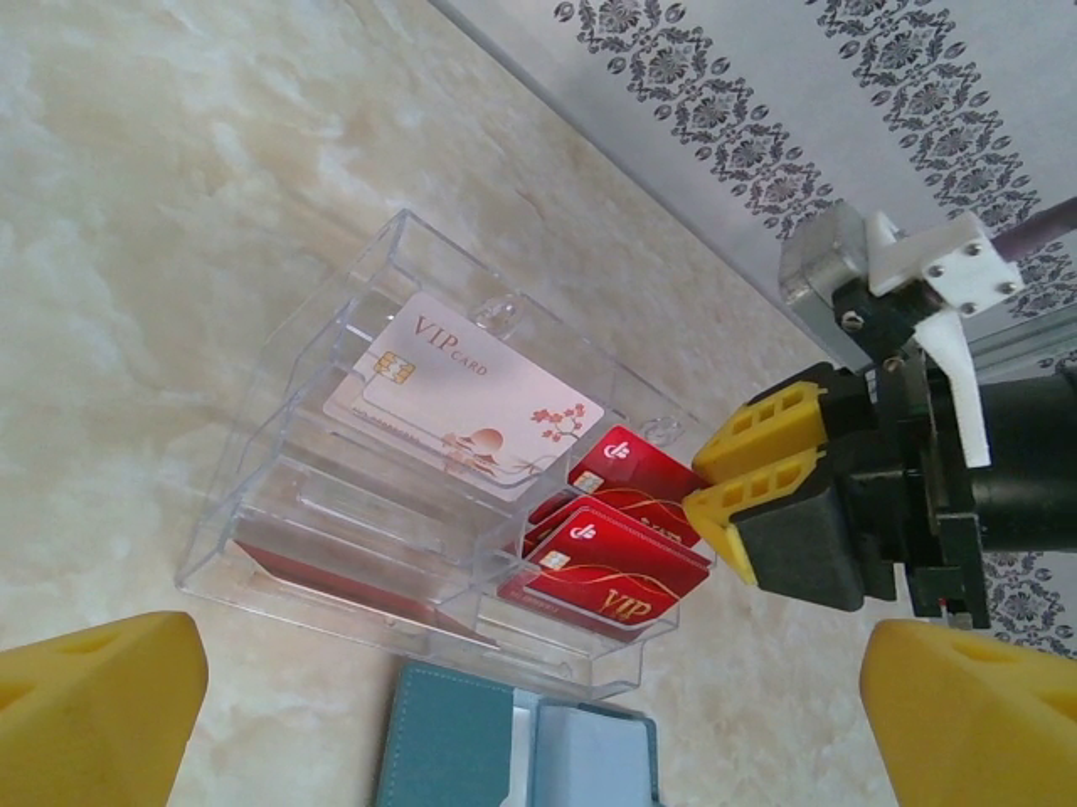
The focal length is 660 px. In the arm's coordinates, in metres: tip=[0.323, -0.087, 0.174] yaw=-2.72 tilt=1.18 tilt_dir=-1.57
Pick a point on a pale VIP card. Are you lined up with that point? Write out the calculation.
Pale VIP card: pixel (443, 387)
Going straight down, the gripper lands at: (142, 729)
Offset right in the image ≈ 0.040 m
Offset up in the image ≈ 0.102 m
Image right, in the arm's axes = (cos(yaw), sin(yaw)) = (cos(-2.72), sin(-2.72)) = (-0.912, -0.409)
Image up, in the arm's axes = (-sin(yaw), cos(yaw)) = (0.409, -0.912)
Move = offset right × image right + offset up × image up = 0.040 × (-0.912, -0.409) + 0.102 × (0.409, -0.912) = (0.005, -0.109) m
New position = tip + move = (0.323, -0.087) + (0.005, -0.109) = (0.328, -0.196) m
Length of the move = √(0.005² + (-0.109)²) = 0.109 m
Lined up (within 0.02 m)? 0.109 ≥ 0.02, so no
